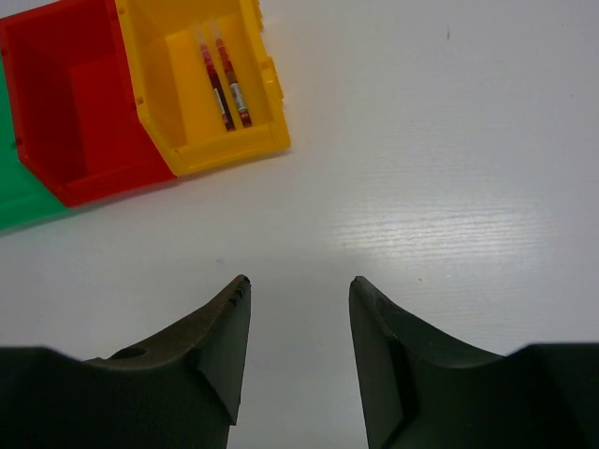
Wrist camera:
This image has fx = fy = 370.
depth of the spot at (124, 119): 39.6 centimetres
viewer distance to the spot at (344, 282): 35.7 centimetres
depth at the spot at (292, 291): 36.2 centimetres
